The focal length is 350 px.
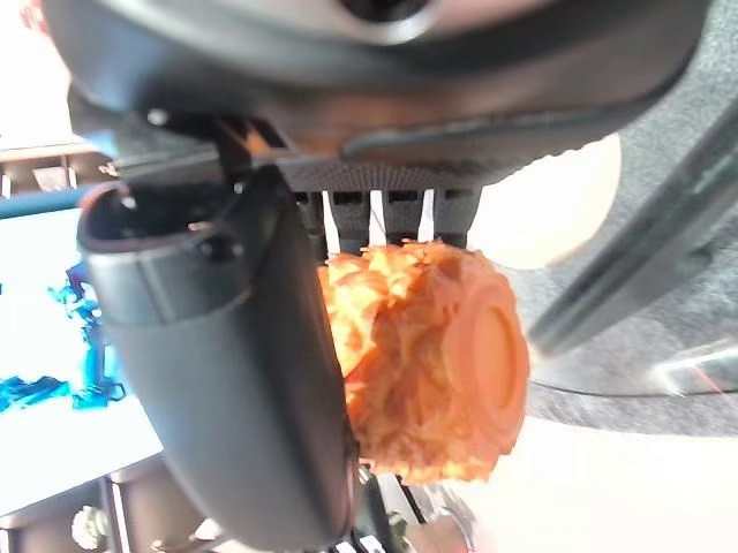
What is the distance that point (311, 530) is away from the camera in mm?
78

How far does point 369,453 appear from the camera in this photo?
0.375 feet

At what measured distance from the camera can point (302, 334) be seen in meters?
0.070

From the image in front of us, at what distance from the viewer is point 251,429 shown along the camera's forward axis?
0.214ft

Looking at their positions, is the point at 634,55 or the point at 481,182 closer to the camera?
the point at 634,55

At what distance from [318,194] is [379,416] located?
82mm

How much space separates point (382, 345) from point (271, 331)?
0.068 m

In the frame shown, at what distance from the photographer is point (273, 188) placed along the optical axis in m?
0.061

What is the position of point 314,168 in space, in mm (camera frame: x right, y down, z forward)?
(-14, -31, 91)

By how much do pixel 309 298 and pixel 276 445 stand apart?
0.029 meters

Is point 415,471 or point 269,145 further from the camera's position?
point 415,471

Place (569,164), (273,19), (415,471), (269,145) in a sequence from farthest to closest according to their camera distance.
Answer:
1. (569,164)
2. (415,471)
3. (269,145)
4. (273,19)

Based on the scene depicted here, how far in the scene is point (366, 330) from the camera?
0.428 feet

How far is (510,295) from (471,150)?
8.6cm

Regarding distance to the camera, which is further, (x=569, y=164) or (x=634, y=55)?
(x=569, y=164)

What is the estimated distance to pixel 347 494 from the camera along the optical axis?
8.7cm

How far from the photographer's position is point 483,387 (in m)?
0.124

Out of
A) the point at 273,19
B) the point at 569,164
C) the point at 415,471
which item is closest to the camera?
the point at 273,19

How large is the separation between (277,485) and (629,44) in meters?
0.092

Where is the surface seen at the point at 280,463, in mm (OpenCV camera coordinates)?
(-17, 35, 70)

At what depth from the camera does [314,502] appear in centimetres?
7.6

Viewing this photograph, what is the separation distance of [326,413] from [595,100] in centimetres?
7.7

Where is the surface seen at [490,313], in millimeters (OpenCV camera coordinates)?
(46, 10, 128)
